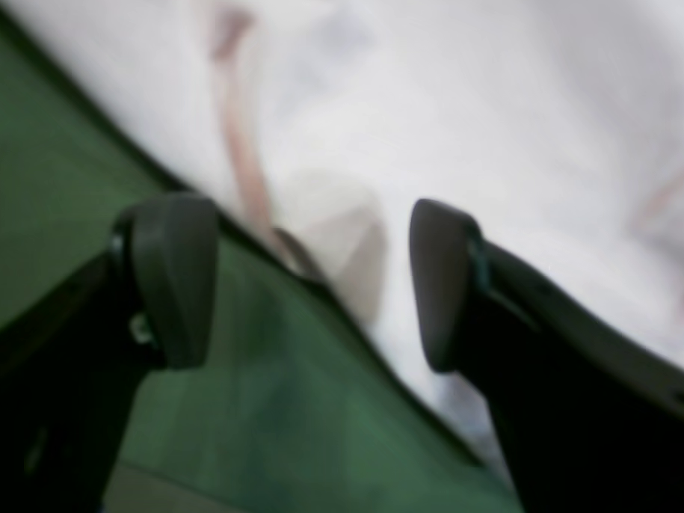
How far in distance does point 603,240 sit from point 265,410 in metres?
0.131

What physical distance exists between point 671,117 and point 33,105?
0.698 feet

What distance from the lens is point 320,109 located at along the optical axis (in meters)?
0.136

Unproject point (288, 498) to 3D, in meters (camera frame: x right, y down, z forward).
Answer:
(-0.019, 0.087, 0.146)

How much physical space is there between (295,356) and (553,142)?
114 millimetres

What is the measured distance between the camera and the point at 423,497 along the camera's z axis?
0.151 m

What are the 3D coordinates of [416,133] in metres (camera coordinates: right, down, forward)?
(0.024, -0.041, 0.140)

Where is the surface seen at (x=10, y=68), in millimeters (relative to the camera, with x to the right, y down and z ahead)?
(-108, -61, 125)

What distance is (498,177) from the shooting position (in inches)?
5.61

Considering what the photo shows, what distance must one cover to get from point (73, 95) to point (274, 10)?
71mm

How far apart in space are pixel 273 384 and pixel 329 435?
0.027m

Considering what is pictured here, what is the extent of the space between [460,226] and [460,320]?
0.018 metres

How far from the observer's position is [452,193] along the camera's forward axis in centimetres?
14.1

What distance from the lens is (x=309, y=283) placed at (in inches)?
5.49

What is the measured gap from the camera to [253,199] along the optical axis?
133mm

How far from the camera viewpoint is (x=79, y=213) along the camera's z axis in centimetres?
13.1

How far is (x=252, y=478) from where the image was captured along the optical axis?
0.144 meters

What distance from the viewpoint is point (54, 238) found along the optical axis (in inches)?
5.15
